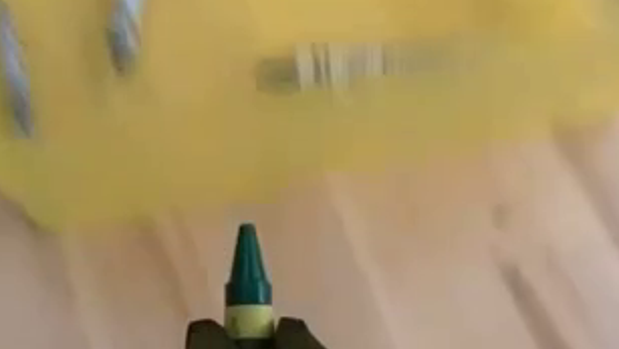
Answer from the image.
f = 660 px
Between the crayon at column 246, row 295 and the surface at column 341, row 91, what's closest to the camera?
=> The crayon at column 246, row 295 is closer to the camera.
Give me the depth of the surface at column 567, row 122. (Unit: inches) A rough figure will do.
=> That's 10 in.
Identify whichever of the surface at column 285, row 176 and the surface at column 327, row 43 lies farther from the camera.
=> The surface at column 327, row 43 sits farther back.
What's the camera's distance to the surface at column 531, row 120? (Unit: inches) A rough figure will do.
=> 10 in from the camera.
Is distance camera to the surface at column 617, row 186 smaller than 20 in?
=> yes
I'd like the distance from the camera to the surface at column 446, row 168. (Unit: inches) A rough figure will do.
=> Estimated at 9 in.
